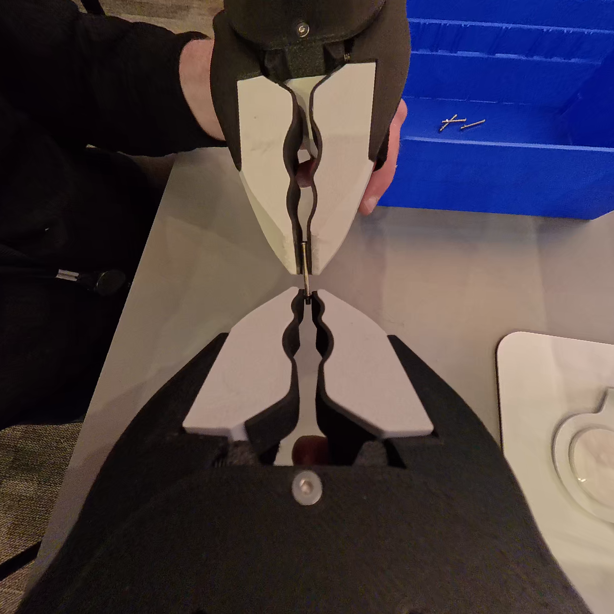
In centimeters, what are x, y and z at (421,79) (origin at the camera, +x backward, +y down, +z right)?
(-34.4, -30.4, 15.2)

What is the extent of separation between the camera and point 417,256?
29.5 cm

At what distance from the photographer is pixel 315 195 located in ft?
0.394

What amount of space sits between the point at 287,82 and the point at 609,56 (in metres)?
0.447

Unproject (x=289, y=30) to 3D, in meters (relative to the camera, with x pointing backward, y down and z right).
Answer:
(-0.113, -0.121, -0.008)

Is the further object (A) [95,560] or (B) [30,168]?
(B) [30,168]

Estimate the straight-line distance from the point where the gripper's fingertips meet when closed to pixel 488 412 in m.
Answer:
0.229

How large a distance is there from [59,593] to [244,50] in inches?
7.24

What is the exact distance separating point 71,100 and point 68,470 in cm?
34.3

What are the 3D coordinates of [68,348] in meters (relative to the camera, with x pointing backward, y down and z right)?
(-0.240, 0.039, -0.222)

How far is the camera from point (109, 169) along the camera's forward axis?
306 millimetres

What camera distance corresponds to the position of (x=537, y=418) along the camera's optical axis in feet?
0.795

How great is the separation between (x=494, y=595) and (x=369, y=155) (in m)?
0.133

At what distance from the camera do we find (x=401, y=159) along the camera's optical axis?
237 millimetres

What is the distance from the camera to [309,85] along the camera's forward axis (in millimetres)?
131

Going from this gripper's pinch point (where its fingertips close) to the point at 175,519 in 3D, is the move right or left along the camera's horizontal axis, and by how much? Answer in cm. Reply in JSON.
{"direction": "left", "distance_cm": 2.4}

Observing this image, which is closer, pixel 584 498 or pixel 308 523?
pixel 308 523

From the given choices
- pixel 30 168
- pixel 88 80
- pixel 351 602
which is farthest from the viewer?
pixel 88 80

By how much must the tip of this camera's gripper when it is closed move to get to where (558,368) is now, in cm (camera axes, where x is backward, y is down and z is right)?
(-11.1, 6.9, 24.9)

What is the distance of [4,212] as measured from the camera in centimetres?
19.1

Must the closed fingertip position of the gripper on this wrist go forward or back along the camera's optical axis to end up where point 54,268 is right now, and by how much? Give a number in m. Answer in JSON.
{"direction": "forward", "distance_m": 0.073}

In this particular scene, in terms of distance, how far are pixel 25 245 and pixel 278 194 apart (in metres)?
0.223

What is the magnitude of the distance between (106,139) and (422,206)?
36.5 cm

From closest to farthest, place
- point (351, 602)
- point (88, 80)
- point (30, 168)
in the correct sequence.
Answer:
point (351, 602) → point (30, 168) → point (88, 80)

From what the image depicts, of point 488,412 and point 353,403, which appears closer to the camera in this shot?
point 353,403

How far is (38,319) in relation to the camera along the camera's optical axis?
0.696 feet

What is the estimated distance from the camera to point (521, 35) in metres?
0.297
